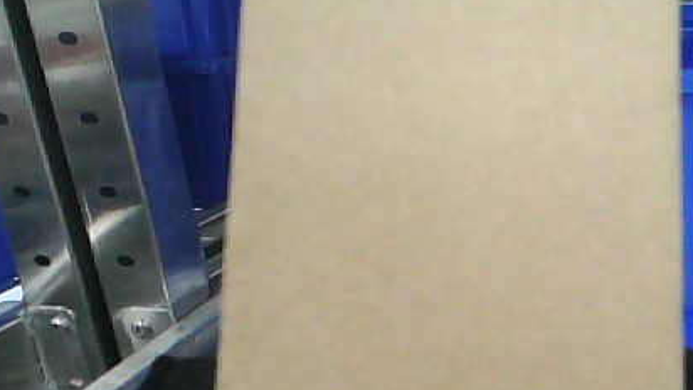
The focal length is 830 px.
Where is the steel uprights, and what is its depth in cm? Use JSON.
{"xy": [81, 76], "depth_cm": 51.0}
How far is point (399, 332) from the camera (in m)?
0.086
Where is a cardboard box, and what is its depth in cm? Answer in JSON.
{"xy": [446, 210], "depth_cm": 8.6}
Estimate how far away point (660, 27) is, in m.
0.086
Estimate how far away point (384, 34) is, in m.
0.087
